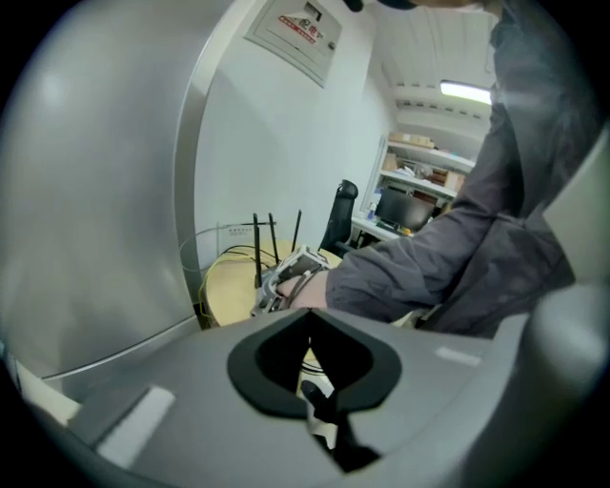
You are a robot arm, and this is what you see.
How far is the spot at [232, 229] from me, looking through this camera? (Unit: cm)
Its depth is about 60.5 centimeters.

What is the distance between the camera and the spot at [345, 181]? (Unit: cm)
Depth: 116.1 centimeters.

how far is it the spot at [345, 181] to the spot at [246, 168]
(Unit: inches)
It's about 34.8 inches.

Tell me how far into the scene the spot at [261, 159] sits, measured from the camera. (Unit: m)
The depth is 0.562 meters.

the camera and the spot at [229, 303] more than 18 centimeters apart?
yes

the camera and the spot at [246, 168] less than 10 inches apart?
no

